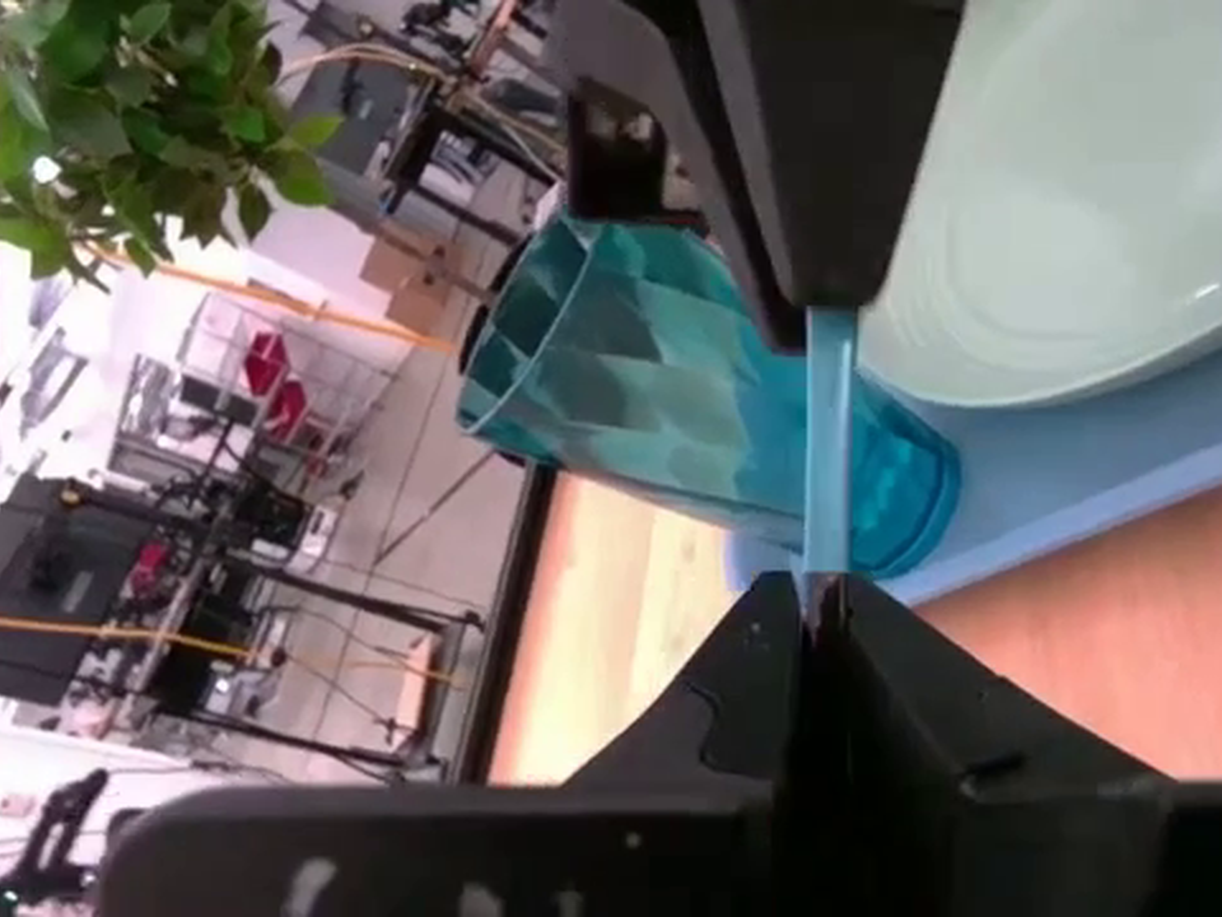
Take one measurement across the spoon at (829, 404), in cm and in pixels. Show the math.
Actual size ≈ 3.2 cm
Edges: (822, 574), (833, 310)
Size in pixels = √((833 − 822)² + (574 − 310)²) = 264 px
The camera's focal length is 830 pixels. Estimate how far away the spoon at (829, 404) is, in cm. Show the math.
Distance = focal length × actual size / size in pixels = 830 × 3.2 / 264 = 10.1 cm
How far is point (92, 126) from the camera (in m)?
0.434
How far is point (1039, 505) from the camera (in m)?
0.262
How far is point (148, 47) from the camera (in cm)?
42.7
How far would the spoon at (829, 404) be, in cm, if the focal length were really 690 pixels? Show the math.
Distance = focal length × actual size / size in pixels = 690 × 3.2 / 264 = 8.4 cm
